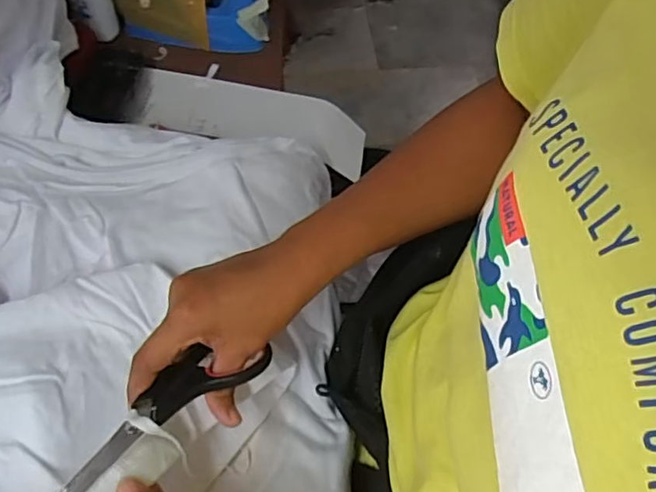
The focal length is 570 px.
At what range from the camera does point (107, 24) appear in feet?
2.12

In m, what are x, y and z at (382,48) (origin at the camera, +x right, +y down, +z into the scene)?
(0.165, -0.606, 1.805)

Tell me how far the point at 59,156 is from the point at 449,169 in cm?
34.7

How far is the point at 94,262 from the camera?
1.522 ft

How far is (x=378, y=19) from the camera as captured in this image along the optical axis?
187.1cm

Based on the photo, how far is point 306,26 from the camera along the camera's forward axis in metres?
1.85

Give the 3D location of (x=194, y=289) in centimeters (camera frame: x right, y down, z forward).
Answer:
(-8.1, 2.6, 34.2)

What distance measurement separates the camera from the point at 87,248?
46.5 centimetres

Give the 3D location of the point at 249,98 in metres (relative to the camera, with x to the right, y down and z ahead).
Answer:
(-0.088, -0.161, 0.635)

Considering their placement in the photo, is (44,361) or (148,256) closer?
(44,361)

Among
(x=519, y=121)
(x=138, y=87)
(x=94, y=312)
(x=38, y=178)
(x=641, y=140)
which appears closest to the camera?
(x=641, y=140)

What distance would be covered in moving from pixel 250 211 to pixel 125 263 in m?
0.11

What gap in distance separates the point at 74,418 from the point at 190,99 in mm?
369

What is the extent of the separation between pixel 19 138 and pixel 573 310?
18.97 inches

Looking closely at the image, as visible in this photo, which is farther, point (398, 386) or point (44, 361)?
point (44, 361)

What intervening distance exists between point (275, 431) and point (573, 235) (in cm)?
27.5

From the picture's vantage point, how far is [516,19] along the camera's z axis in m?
0.36

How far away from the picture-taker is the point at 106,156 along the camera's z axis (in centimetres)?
51.9

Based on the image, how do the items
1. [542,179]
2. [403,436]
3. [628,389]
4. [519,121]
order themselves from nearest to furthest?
[628,389], [542,179], [403,436], [519,121]

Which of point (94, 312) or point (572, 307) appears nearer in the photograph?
point (572, 307)

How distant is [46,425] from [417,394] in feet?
0.81

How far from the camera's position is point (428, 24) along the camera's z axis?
183.9 centimetres

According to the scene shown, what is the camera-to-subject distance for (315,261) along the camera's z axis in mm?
361
